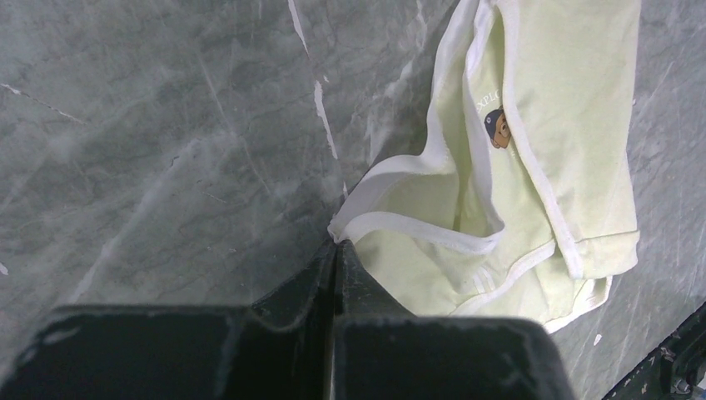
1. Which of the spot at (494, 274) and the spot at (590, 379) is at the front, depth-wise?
Of the spot at (494, 274) and the spot at (590, 379), the one in front from the camera's view is the spot at (494, 274).
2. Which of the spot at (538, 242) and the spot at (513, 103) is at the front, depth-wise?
Of the spot at (538, 242) and the spot at (513, 103), the one in front from the camera's view is the spot at (513, 103).
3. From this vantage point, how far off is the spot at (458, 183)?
The camera depth at the spot at (458, 183) is 6.7 in.
